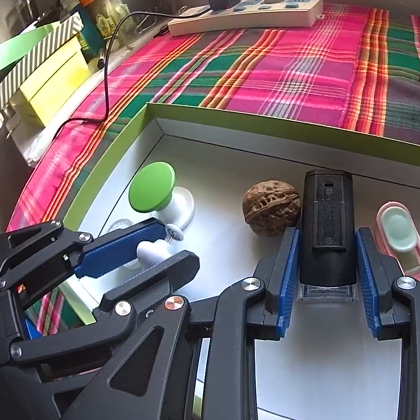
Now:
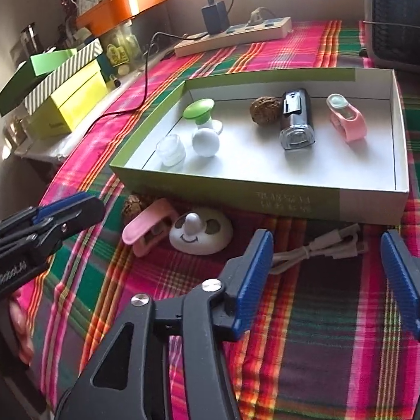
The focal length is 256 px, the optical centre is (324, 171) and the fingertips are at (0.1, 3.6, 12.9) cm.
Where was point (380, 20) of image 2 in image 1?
out of view
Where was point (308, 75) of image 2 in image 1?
[353, 141]
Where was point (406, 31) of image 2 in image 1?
out of view
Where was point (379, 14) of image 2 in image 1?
out of view
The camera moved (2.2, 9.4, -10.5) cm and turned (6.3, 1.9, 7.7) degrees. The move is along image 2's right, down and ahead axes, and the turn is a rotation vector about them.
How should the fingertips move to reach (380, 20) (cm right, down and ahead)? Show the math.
Same point in image 1: out of view, so can't triangulate
Depth by eye ≈ 25.3 cm
Right of the camera ≈ 6.4 cm
Down from the camera ≈ -17.5 cm
Offset = (right, down, depth) - fingertips = (6.4, -17.5, 25.3) - (0.1, 3.6, 12.9) = (6.3, -21.1, 12.4) cm
Between the fingers? no
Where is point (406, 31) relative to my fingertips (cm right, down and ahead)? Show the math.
Same point in image 1: out of view, so can't triangulate
Depth by eye ≈ 24.9 cm
Right of the camera ≈ 9.4 cm
Down from the camera ≈ -16.0 cm
Offset = (right, down, depth) - fingertips = (9.4, -16.0, 24.9) - (0.1, 3.6, 12.9) = (9.3, -19.6, 12.0) cm
Between the fingers? no
